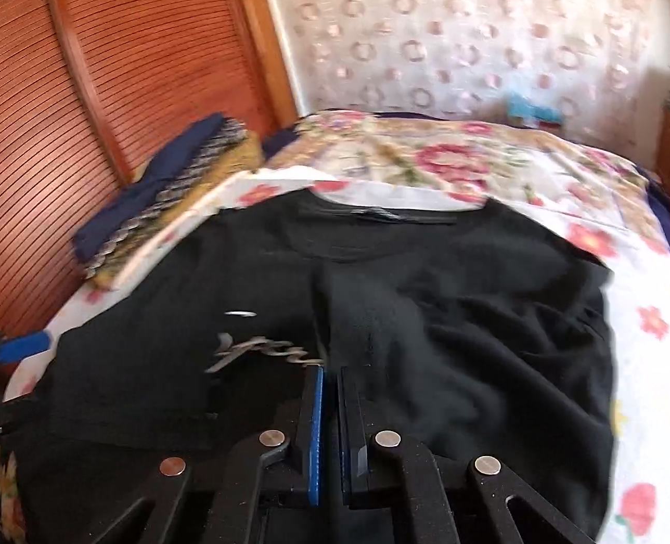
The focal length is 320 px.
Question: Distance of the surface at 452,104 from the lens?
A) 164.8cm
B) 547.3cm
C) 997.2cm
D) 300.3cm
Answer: A

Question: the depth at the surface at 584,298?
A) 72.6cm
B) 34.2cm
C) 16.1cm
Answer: C

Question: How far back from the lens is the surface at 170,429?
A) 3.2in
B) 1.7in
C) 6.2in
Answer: C

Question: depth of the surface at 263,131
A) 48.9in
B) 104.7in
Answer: A

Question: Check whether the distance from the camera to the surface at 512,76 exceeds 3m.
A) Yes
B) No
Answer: B

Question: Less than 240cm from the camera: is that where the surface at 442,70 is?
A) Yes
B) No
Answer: A

